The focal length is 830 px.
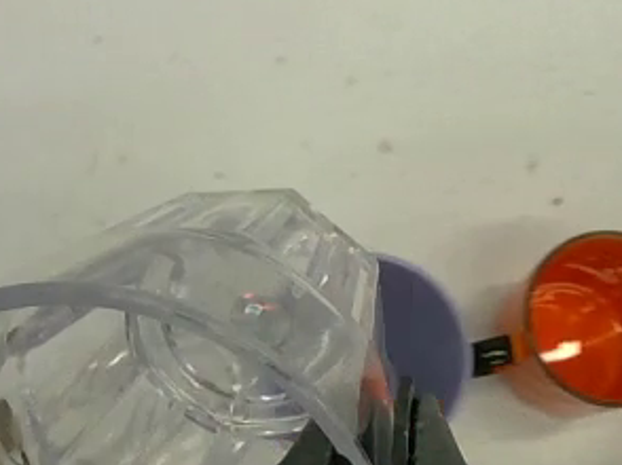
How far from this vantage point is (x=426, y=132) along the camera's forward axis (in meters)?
0.496

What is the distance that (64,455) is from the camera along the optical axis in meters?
0.160

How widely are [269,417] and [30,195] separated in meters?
0.350

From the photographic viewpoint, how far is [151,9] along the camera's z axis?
1.687ft

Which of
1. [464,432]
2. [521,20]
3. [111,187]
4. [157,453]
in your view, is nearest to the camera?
[157,453]

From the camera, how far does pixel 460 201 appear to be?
48.4 cm

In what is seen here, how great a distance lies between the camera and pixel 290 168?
0.488 metres

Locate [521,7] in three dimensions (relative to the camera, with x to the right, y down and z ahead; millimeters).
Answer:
(134, -142, 522)

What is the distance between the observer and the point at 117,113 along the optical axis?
0.495 metres

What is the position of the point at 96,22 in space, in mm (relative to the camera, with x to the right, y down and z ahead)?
(-122, -121, 511)

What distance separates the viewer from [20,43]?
0.506 meters

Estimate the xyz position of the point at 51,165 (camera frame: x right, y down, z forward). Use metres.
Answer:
(-0.142, -0.036, 0.485)

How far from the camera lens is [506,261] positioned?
0.475m

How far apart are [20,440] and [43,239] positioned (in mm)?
334

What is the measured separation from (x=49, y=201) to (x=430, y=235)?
0.698 feet

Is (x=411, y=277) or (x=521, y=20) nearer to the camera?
(x=411, y=277)

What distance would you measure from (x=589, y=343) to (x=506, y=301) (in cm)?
5.3

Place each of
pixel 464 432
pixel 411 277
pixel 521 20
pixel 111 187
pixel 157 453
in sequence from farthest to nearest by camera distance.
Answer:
pixel 521 20
pixel 111 187
pixel 464 432
pixel 411 277
pixel 157 453

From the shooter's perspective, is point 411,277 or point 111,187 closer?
point 411,277

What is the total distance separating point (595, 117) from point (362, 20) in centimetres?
15.5

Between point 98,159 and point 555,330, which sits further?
point 98,159

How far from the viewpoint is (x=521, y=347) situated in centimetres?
38.6

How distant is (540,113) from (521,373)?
175mm
